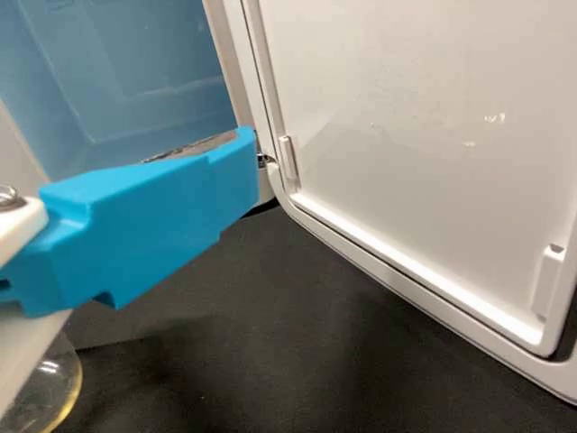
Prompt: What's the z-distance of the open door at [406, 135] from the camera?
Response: About 18.8 centimetres.

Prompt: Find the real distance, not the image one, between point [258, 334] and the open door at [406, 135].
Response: About 15.3 centimetres.

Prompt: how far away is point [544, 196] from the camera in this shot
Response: About 14.5 centimetres.

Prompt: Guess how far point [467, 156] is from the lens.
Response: About 16.5 centimetres.

